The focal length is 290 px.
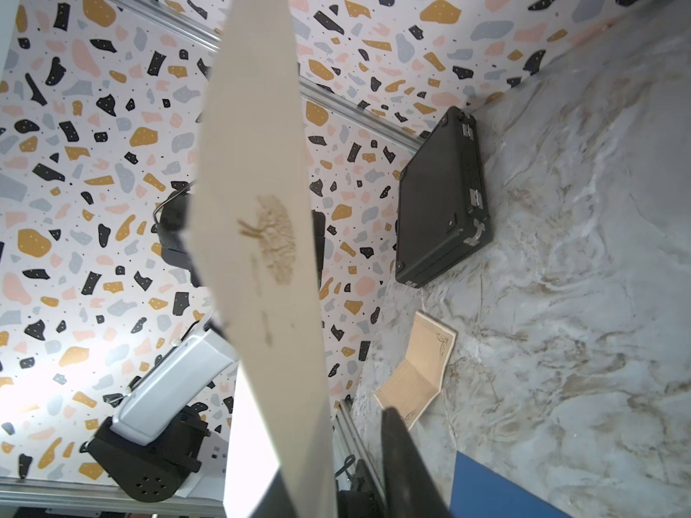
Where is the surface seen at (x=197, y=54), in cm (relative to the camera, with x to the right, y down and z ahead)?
(-35.0, -45.4, 70.0)

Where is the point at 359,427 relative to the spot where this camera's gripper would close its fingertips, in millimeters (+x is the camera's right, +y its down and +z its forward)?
(32, 320, 590)

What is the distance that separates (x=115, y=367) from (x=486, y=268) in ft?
2.780

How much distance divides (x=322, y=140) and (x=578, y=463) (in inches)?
30.07

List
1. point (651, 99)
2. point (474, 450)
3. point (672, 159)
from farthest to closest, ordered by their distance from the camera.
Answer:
point (474, 450), point (651, 99), point (672, 159)

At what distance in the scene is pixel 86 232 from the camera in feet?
2.257

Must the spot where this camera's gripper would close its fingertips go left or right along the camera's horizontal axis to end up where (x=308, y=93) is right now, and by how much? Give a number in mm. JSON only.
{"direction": "left", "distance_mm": 99}

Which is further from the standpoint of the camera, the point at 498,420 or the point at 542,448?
the point at 498,420

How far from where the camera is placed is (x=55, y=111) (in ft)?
2.150

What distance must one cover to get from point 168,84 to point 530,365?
88.3 centimetres

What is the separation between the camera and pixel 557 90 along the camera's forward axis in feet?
1.347

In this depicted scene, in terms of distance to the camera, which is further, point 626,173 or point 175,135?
point 175,135

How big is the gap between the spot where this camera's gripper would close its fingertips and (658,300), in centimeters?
30.4

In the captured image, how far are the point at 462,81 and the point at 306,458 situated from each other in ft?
2.160

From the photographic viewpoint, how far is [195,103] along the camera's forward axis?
2.338 feet

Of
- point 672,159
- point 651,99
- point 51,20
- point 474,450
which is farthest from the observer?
point 51,20

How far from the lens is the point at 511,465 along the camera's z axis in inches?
12.66

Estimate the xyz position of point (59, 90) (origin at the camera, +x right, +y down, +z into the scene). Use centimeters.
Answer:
(-62.2, -34.2, 65.2)

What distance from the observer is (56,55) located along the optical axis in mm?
644

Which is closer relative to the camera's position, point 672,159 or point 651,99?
point 672,159

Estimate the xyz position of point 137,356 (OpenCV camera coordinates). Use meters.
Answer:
(-0.504, 0.222, 0.726)

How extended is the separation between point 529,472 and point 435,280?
1.025ft

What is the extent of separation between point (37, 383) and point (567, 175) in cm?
108.6

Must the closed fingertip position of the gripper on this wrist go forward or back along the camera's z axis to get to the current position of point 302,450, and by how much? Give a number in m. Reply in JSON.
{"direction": "back", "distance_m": 0.022}

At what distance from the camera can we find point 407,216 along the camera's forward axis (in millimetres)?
622

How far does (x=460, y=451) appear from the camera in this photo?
0.393 m

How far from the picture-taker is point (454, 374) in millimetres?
445
